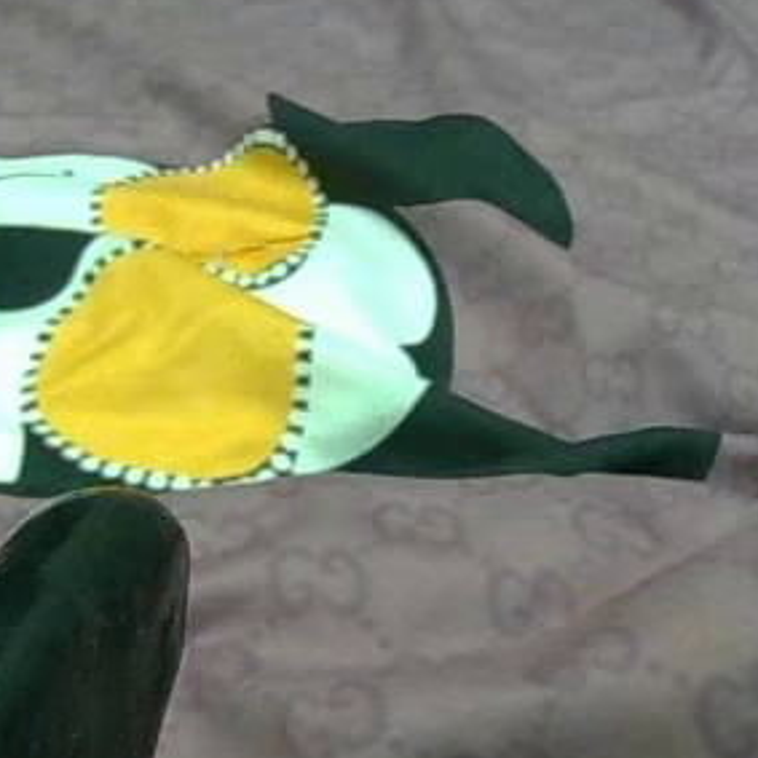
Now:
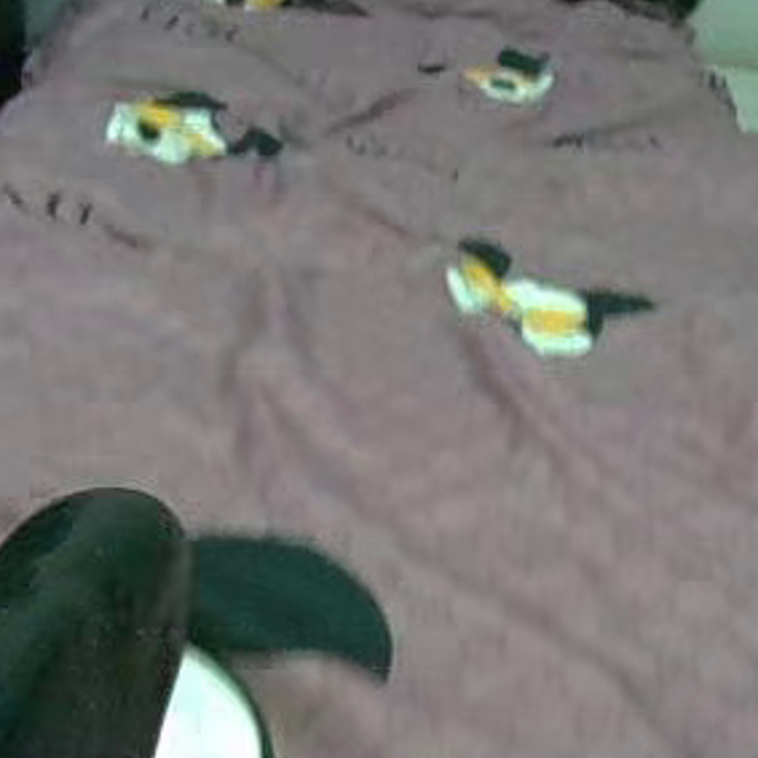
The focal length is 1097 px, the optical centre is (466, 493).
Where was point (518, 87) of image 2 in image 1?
out of view
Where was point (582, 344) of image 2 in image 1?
out of view
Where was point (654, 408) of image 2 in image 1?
out of view
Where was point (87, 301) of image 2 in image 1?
out of view
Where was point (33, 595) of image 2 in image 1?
on the gripper
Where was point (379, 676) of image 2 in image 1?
[560, 244]
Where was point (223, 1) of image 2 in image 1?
out of view
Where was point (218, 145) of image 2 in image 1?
out of view
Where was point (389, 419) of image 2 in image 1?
[566, 30]
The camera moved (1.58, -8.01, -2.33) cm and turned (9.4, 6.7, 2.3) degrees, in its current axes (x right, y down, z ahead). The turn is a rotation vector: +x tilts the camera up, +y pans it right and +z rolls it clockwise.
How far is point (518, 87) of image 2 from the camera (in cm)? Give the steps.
In image 1: out of view, so can't triangulate
Estimated depth ≈ 97.1 cm
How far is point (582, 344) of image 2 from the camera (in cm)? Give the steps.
In image 1: out of view, so can't triangulate
Estimated depth ≈ 58.6 cm
